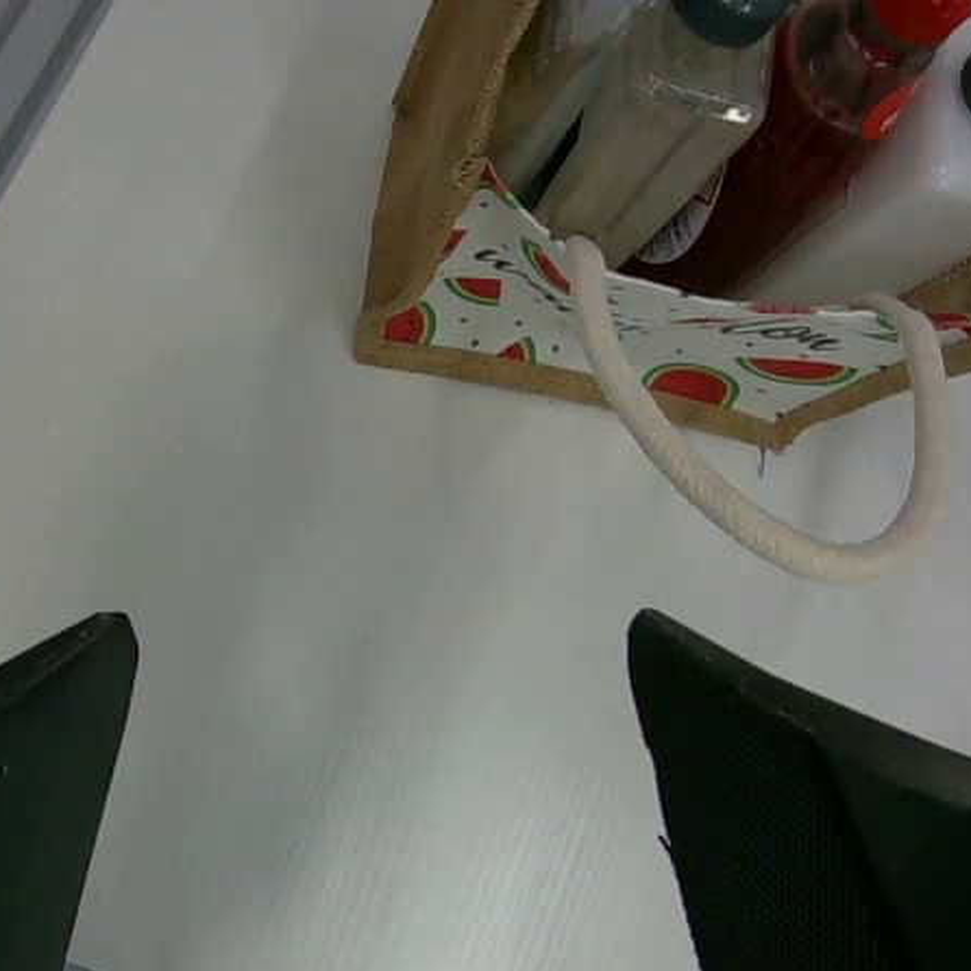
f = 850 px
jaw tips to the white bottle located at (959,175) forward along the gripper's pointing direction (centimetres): 17.6
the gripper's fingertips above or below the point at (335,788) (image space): above
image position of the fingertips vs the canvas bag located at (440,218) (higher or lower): lower
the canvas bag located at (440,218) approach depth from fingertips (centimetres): 17.3
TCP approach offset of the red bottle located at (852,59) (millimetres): 192
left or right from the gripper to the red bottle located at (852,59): right
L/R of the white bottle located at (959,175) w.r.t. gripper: right
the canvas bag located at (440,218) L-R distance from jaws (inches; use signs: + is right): 0.8
